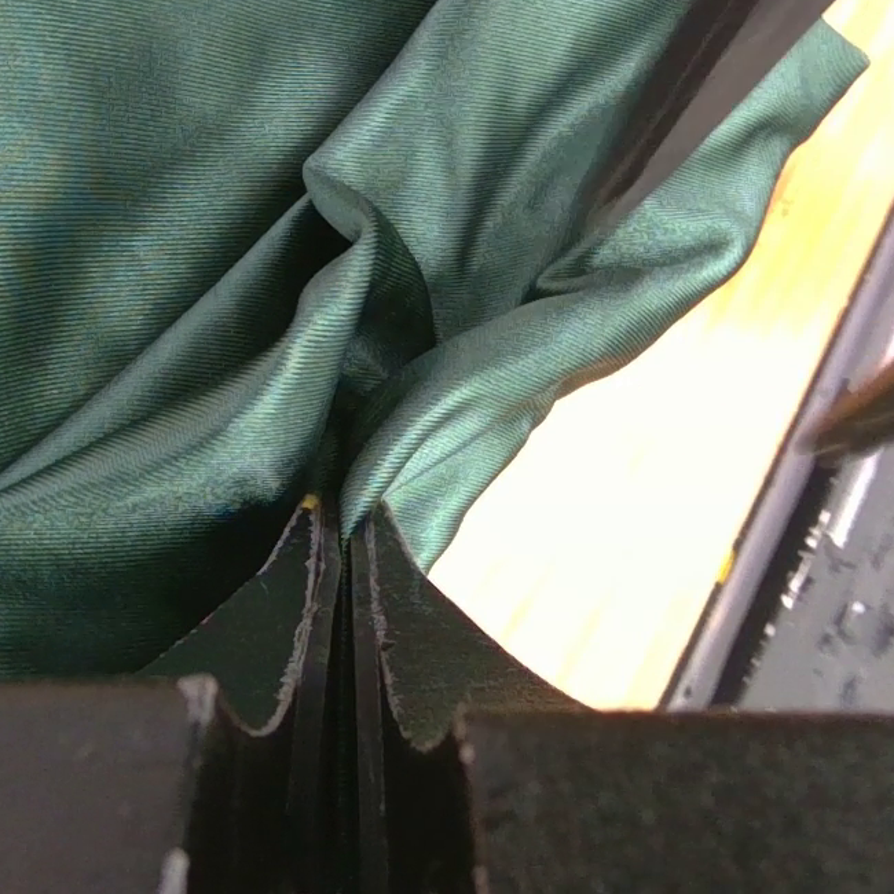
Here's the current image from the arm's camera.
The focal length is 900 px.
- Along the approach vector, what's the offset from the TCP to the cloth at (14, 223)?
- 2.2cm.
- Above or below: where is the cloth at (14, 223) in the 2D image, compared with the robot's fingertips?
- Above.
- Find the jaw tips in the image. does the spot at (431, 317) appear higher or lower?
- Higher.
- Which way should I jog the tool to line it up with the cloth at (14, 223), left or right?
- Left.
